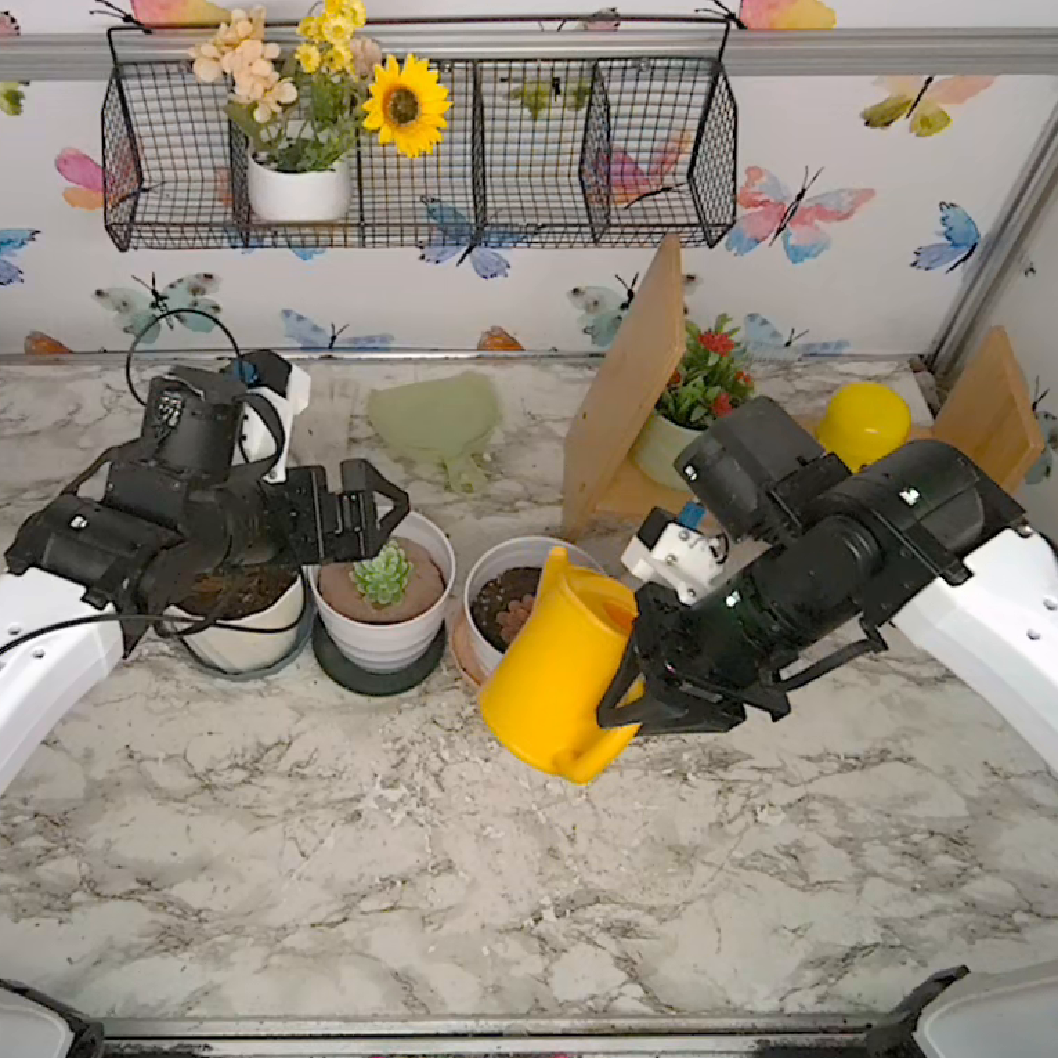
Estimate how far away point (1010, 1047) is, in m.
0.576
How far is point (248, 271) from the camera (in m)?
1.180
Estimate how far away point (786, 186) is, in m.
1.098
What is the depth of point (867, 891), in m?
0.854
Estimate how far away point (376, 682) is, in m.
0.953
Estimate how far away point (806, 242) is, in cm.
115.3
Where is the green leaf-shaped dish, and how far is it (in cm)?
(450, 421), 118.9 cm
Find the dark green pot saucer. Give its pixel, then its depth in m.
(360, 679), 0.959 m
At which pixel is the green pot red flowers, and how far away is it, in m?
(714, 372), 0.958 m
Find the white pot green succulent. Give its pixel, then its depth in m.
(387, 611), 0.921 m
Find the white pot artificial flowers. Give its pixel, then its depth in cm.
(304, 85), 86.4 cm
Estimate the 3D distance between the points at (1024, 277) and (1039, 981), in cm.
81.1
